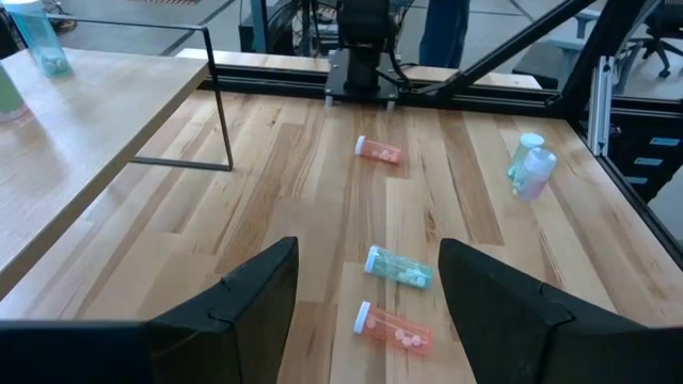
(1) How long is the pink bottle at pixel [378, 324] physically? In cm, please.
Solution: 6.5 centimetres.
